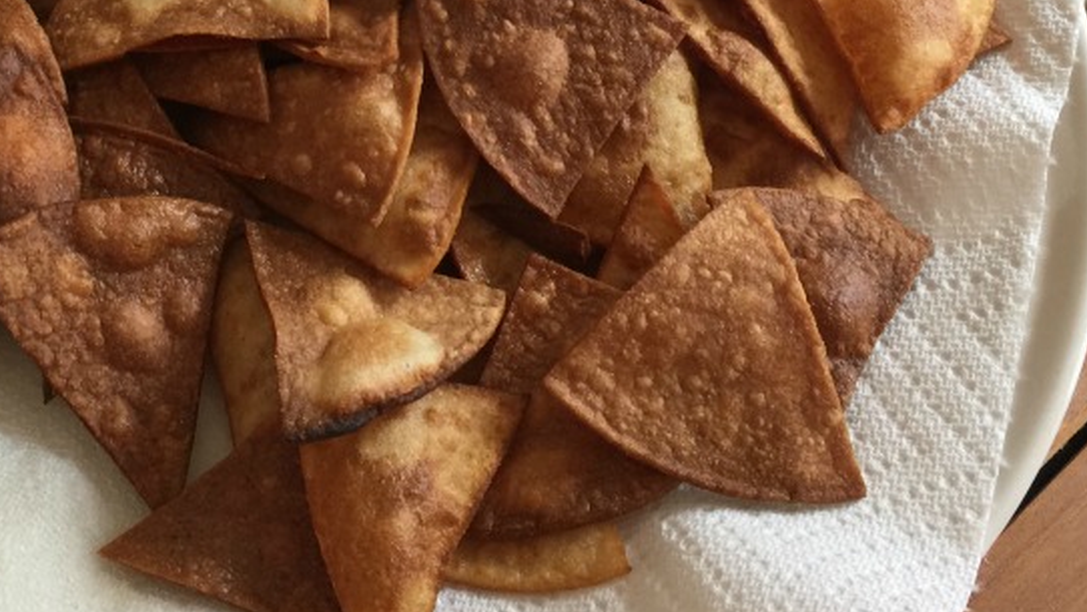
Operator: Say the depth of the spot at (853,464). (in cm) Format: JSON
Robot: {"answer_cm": 40.2}
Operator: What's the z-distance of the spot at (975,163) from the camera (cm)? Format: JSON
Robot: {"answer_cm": 43.7}
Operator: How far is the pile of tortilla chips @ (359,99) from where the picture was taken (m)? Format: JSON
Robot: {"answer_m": 0.416}
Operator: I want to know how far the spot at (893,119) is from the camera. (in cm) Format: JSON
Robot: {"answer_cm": 43.3}
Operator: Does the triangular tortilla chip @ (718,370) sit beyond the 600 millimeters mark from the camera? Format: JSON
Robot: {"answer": false}
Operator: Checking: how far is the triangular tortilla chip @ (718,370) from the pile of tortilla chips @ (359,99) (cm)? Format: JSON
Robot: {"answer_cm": 8.1}
